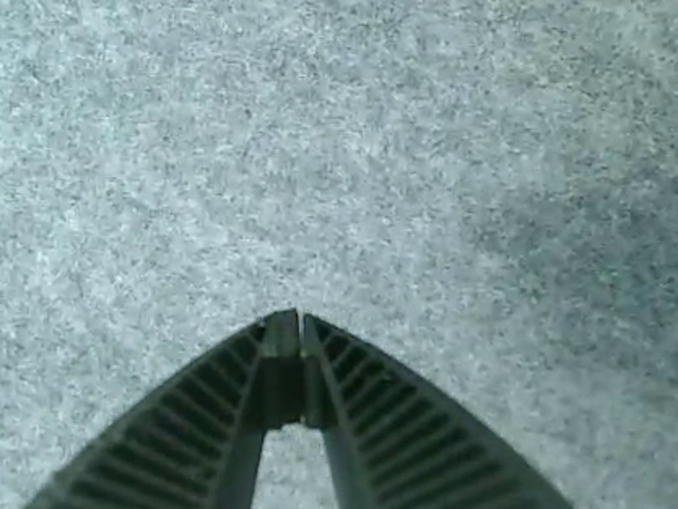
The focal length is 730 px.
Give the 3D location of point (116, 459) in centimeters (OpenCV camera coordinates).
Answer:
(-2.7, 2.4, 9.0)

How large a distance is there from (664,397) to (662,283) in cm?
3.2

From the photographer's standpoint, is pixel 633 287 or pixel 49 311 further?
pixel 49 311

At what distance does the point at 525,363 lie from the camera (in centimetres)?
21.6

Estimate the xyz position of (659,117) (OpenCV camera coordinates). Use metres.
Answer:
(0.090, -0.039, 0.205)

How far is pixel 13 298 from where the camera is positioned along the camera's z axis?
0.243 metres

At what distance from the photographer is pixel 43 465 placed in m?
0.245

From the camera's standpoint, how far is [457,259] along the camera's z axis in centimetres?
21.7

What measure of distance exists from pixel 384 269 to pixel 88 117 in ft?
0.351

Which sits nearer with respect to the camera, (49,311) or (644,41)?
(644,41)

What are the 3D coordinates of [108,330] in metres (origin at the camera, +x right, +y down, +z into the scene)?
(-0.074, 0.024, 0.238)

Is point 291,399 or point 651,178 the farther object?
point 651,178

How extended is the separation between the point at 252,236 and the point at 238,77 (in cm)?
5.0

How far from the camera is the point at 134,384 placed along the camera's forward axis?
0.238 metres

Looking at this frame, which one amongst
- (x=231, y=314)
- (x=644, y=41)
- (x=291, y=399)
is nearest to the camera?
(x=291, y=399)

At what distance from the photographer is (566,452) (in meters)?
0.215

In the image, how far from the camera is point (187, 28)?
22.7 cm

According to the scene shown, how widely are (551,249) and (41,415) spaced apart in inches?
6.69

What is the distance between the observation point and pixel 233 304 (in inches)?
9.08

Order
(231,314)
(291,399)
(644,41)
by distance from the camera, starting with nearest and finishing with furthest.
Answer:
(291,399) → (644,41) → (231,314)

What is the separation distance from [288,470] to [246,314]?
0.049 m

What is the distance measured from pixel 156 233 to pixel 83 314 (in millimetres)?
36

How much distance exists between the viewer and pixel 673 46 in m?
0.203
